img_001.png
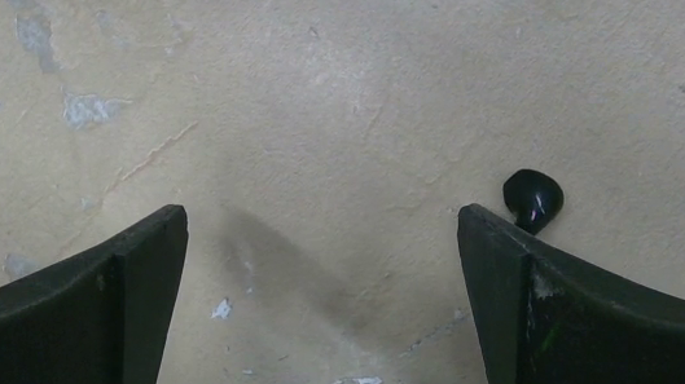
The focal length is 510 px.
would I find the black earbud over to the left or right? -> right
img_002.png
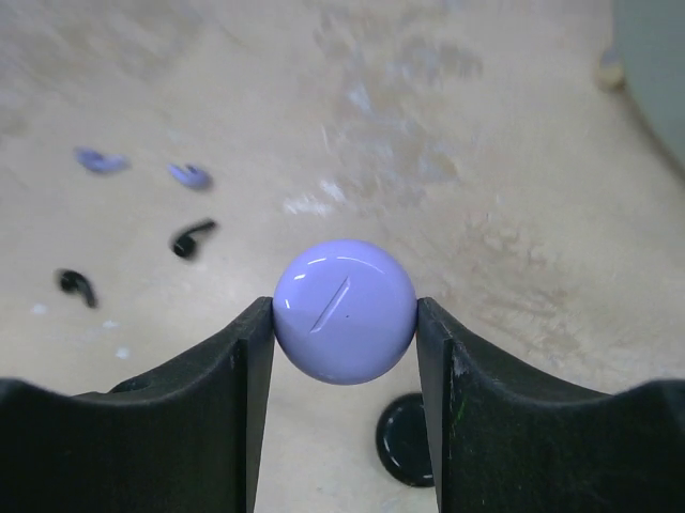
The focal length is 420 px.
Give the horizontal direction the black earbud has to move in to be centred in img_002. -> right
